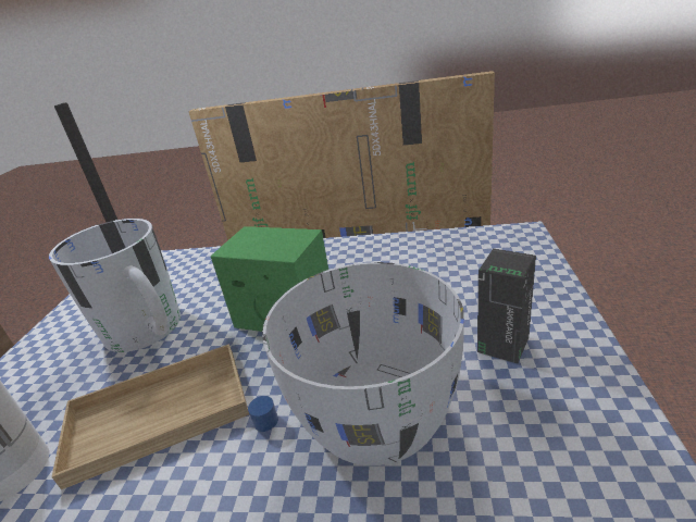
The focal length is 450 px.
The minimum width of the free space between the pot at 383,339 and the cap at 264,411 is 0.7 in.
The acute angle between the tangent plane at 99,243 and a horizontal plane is 89°.
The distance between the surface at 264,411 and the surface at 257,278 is 4.4 in.
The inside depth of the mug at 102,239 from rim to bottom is 3.6 in.
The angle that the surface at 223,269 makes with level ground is 90°.
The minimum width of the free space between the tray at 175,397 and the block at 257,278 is 1.3 in.
